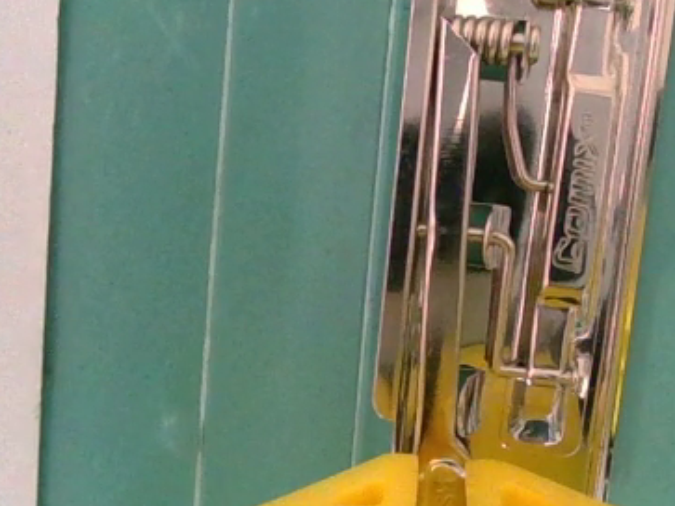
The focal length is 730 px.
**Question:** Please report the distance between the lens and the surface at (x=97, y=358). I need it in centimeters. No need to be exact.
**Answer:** About 10 cm

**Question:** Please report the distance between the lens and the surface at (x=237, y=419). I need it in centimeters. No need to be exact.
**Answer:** About 10 cm

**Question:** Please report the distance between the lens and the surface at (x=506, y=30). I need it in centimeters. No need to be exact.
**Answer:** About 8 cm

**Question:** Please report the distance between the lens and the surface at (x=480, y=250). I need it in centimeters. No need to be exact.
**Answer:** About 9 cm

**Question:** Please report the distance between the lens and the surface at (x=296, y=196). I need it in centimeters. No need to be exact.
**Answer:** About 9 cm

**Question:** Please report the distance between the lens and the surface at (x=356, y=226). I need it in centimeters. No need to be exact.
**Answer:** About 9 cm

